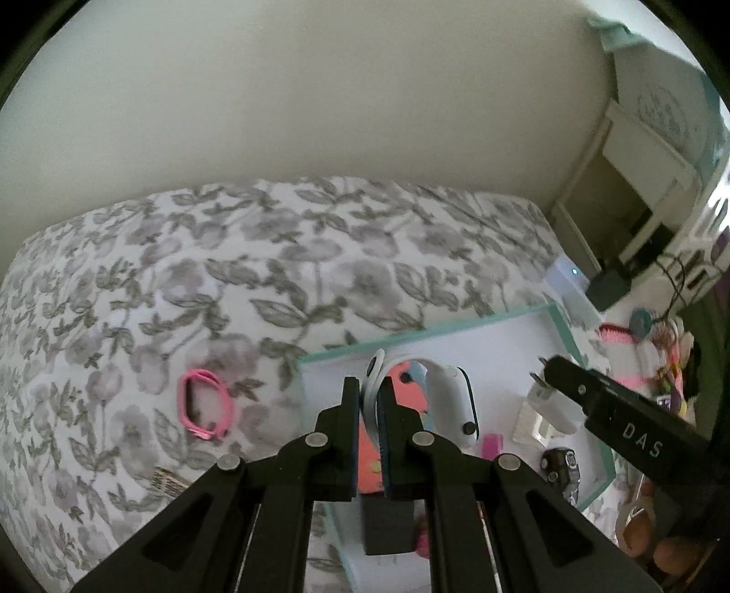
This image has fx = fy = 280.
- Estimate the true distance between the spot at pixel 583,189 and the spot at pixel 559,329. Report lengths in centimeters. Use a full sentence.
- The spot at pixel 583,189 and the spot at pixel 559,329 are 36.0cm apart.
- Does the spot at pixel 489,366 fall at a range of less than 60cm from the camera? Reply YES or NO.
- YES.
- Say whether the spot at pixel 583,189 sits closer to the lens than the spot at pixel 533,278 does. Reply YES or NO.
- NO.
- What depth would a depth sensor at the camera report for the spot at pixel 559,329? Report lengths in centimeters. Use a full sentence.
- Along the camera's viewing axis, the spot at pixel 559,329 is 27.2cm out.
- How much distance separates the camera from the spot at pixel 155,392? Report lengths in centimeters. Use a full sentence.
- The photo places the spot at pixel 155,392 at a depth of 21.1cm.
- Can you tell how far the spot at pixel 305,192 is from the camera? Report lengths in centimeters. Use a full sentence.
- The distance between the camera and the spot at pixel 305,192 comes out to 36.5cm.
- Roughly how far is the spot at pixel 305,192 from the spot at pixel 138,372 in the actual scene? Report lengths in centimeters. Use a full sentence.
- The distance separating the spot at pixel 305,192 and the spot at pixel 138,372 is roughly 31.5cm.
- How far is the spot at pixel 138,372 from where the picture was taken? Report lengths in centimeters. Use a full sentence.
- The distance from the camera to the spot at pixel 138,372 is 21.6cm.
